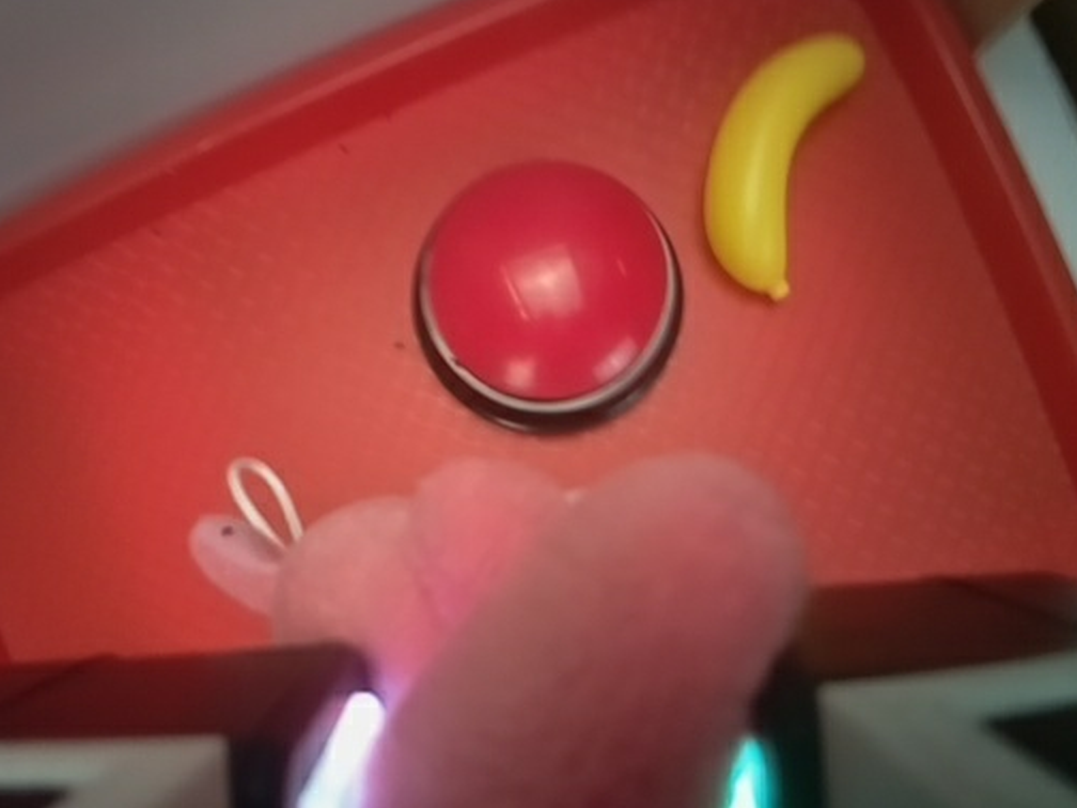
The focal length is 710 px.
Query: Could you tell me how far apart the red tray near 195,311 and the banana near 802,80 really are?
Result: 21.7 cm
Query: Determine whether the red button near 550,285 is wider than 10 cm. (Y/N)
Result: N
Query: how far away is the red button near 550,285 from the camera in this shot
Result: 20.6 cm
